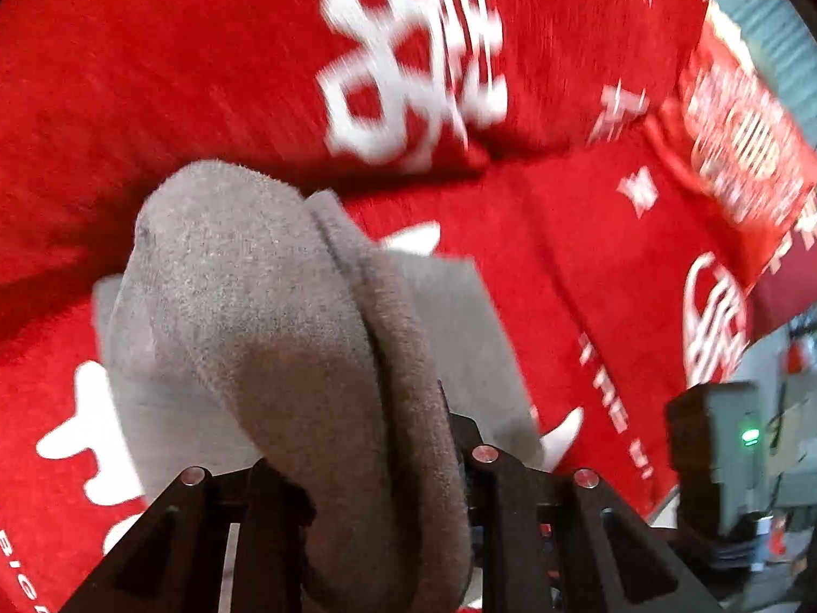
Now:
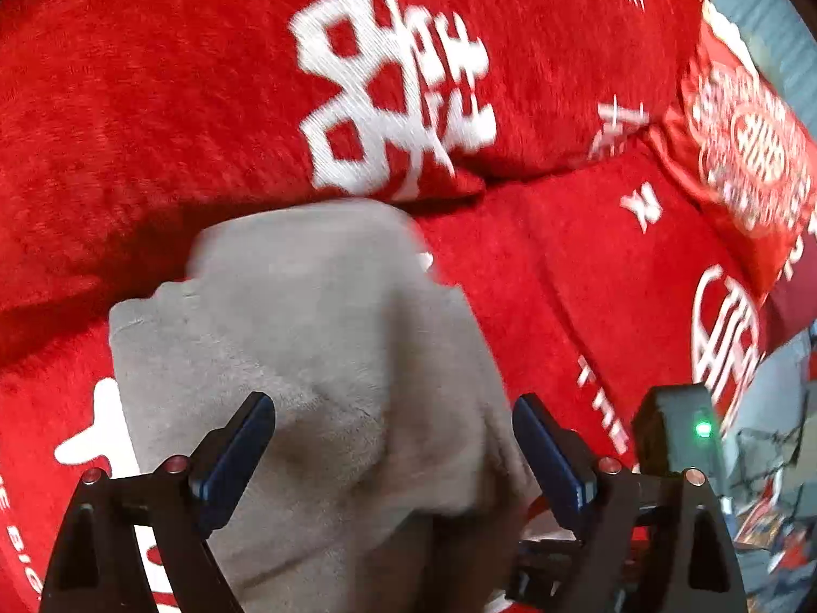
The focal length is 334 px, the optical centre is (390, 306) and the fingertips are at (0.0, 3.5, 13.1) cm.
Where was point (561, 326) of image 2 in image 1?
[562, 304]
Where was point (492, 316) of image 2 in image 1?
[499, 291]
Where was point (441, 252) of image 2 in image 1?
[448, 225]
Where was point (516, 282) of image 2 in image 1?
[518, 257]
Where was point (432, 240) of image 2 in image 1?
[439, 213]
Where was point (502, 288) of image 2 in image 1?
[505, 262]
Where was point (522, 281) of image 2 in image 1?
[524, 257]
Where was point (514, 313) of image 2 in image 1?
[518, 288]
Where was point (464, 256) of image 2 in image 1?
[469, 230]
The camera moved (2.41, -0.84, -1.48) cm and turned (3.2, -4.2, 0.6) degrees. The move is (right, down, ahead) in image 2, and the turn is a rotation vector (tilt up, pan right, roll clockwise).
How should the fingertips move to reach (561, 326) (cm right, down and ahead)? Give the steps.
In image 1: (562, 304)
Lens distortion: large, but it has little effect on this depth
Corrected for the turn = (562, 304) rotated by (-3.2, 4.2, -0.6) degrees = (595, 321)
Disparity in x = 595 - 561 = 34 px
Pixels from centre = 595 - 390 = 205 px
Depth = (focal length · move right - pixels from centre · move ahead) / disparity = (334 · 2.41 - 205 · (-1.48)) / 34 = (804.94 - (-303.4)) / 34 = 1108.34 / 34 = 32.6 cm
Right of the camera ≈ 18.4 cm
Down from the camera ≈ 2.2 cm
Offset = (right, down, depth) - fingertips = (18.4, 2.2, 32.6) - (0.0, 3.5, 13.1) = (18.4, -1.3, 19.5) cm
Between the fingers? no
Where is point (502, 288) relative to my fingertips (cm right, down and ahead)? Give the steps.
In image 1: (505, 262)
Lens distortion: small
Corrected for the turn = (505, 262) rotated by (-3.2, 4.2, -0.6) degrees = (532, 279)
Disparity in x = 532 - 502 = 30 px
Pixels from centre = 532 - 390 = 142 px
Depth = (focal length · move right - pixels from centre · move ahead) / disparity = (334 · 2.41 - 142 · (-1.48)) / 30 = (804.94 - (-210.16)) / 30 = 1015.1 / 30 = 33.8 cm
Right of the camera ≈ 11.7 cm
Down from the camera ≈ -1.9 cm
Offset = (right, down, depth) - fingertips = (11.7, -1.9, 33.8) - (0.0, 3.5, 13.1) = (11.7, -5.4, 20.7) cm
Between the fingers? no
